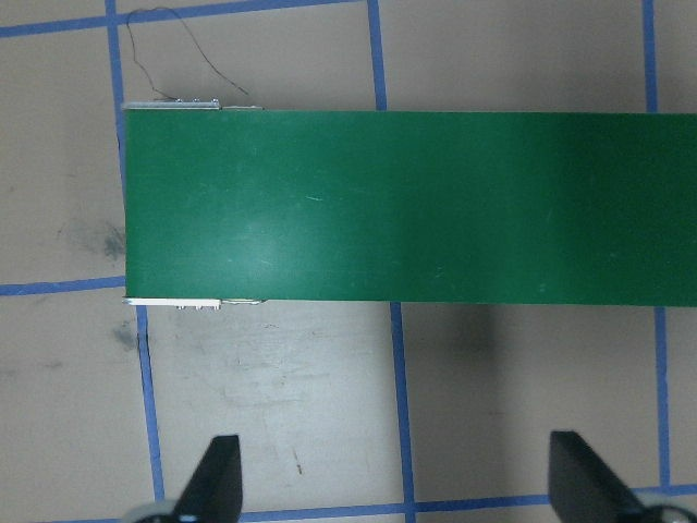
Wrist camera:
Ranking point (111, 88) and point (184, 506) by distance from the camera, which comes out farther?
point (111, 88)
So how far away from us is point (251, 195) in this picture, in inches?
approx. 15.8 inches
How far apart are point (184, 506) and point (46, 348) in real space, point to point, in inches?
approx. 17.9 inches
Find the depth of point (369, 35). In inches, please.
approx. 18.0 inches
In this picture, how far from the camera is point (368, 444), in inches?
approx. 18.8 inches
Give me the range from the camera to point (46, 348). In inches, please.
approx. 19.1 inches
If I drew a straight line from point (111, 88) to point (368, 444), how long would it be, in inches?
approx. 16.2 inches
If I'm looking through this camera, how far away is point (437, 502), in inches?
approx. 18.9 inches
